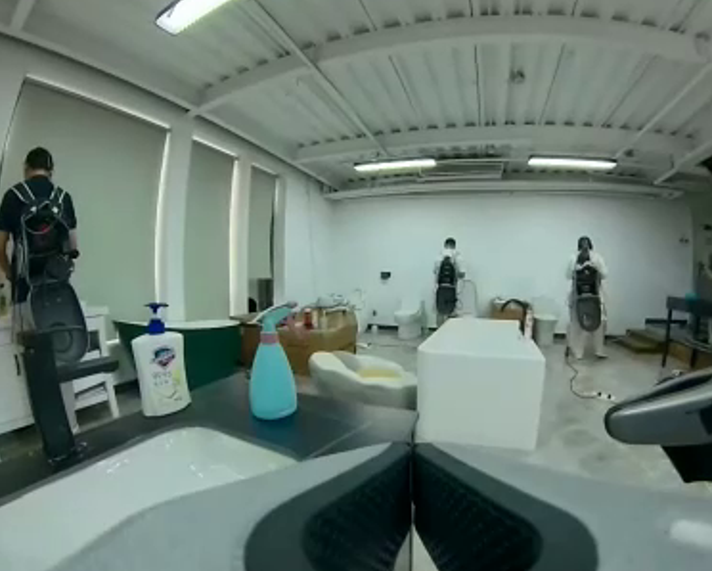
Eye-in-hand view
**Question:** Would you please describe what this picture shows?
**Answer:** A wide-angle view from a gripper shows a sink counter with a pump bottle and a spray bottle, in a large white-walled room where people wearing backpack-like gear stand facing away.

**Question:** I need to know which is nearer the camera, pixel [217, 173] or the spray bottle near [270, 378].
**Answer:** the spray bottle near [270, 378]

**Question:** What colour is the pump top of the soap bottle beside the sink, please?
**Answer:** Dark blue

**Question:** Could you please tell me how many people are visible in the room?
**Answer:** Three people

